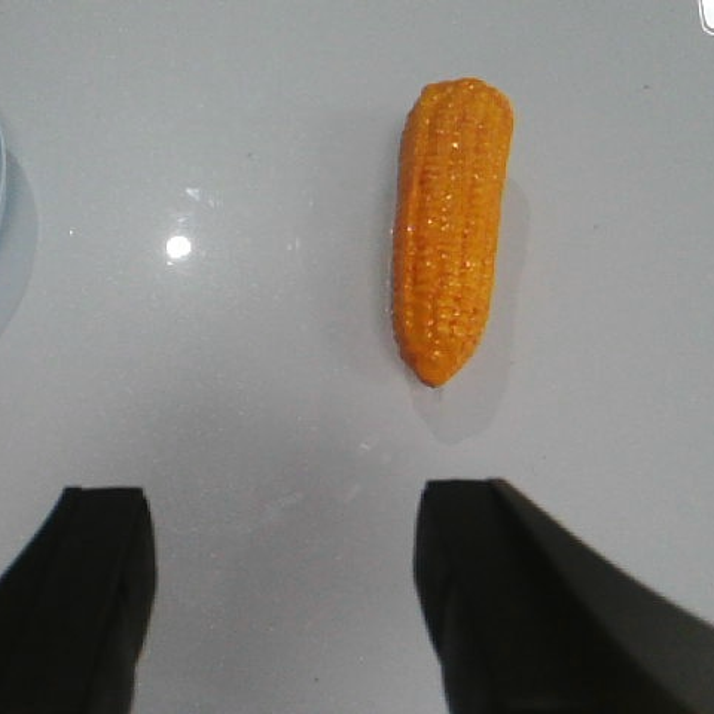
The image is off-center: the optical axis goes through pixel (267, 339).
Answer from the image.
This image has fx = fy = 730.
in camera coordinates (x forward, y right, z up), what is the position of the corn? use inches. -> (11.8, 3.0, 3.2)
